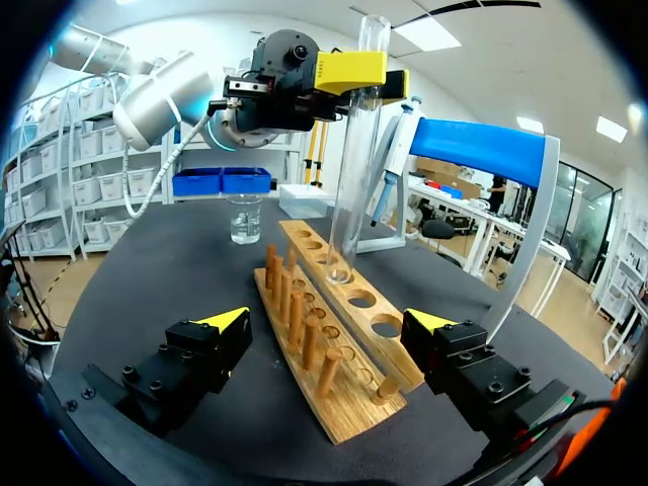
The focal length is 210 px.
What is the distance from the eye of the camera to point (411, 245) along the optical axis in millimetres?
480

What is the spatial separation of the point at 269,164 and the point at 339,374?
2319 millimetres

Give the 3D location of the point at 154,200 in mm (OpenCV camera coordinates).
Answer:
(-1459, -299, 1334)

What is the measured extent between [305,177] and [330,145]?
88.5 cm

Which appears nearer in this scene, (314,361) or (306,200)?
(314,361)

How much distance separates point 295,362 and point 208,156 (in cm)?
228.4

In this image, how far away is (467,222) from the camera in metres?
3.177

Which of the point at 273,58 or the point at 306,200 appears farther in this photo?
the point at 306,200

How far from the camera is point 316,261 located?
0.630ft

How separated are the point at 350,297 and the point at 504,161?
23.5 cm

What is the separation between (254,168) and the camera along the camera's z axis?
203.7 cm

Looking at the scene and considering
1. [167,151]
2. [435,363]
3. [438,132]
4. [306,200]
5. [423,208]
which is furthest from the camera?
[423,208]

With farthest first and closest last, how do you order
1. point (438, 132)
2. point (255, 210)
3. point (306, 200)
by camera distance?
point (306, 200), point (255, 210), point (438, 132)

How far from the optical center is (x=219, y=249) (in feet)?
1.152

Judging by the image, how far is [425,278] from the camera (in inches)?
13.69

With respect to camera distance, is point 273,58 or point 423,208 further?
point 423,208

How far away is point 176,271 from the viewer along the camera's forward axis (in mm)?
265

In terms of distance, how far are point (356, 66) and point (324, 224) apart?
45.4 centimetres

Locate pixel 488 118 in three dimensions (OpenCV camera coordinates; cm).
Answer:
(364.8, -268.0, 327.4)

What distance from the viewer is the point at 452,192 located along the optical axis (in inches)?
71.37

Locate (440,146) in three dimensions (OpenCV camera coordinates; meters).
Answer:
(0.162, -0.130, 0.258)

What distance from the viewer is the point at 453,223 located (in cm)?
299.6

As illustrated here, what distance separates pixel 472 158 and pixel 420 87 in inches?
141.33
